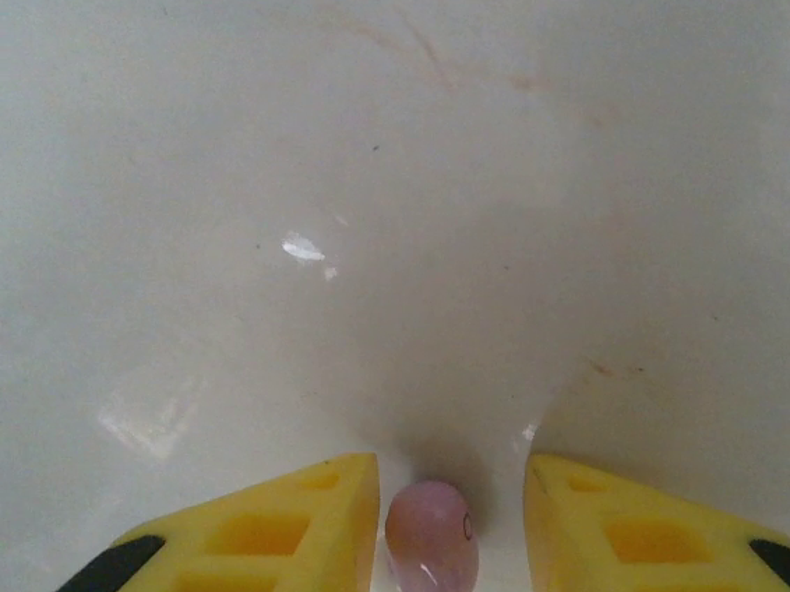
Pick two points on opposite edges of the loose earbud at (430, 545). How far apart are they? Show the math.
Actual size ≈ 1.5 cm
Edges: (388, 551), (476, 539)
Apparent size = sqrt((476 - 388)^2 + (551 - 539)^2) = 89 px
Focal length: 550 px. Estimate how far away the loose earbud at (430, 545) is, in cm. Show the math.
Depth = focal length * actual size / apparent size = 550 * 1.5 / 89 = 9.3 cm
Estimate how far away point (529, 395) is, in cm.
8.7
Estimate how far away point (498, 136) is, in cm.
7.5
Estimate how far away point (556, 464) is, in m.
0.084
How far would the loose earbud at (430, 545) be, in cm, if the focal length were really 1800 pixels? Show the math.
Depth = focal length * actual size / apparent size = 1800 * 1.5 / 89 = 30.3 cm
